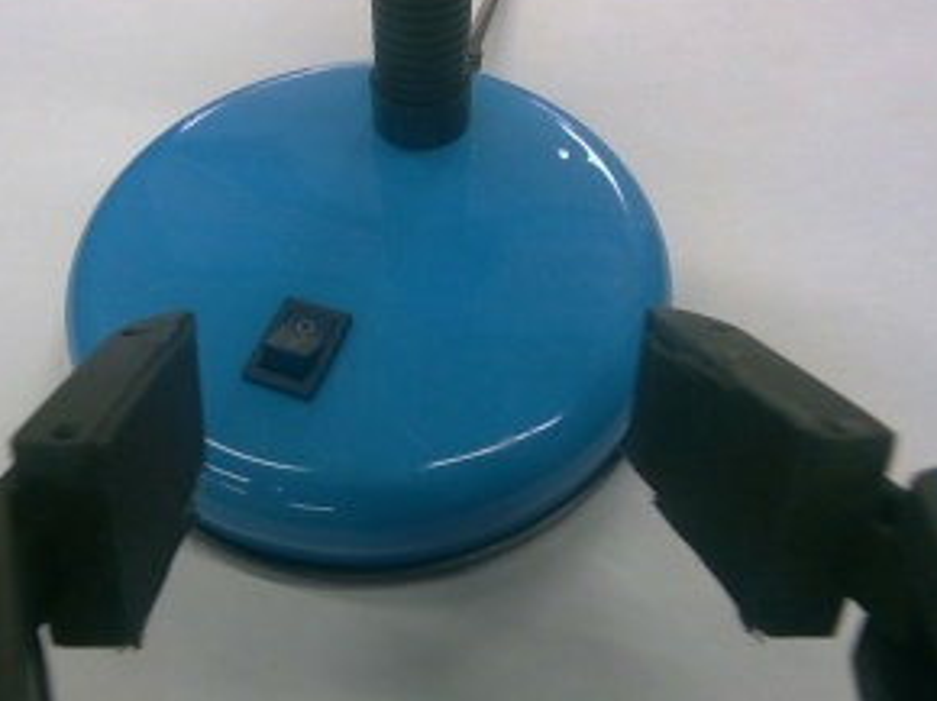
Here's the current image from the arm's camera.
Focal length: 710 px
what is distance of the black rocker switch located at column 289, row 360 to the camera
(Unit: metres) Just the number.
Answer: 0.139
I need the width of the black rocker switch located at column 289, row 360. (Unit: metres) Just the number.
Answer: 0.014
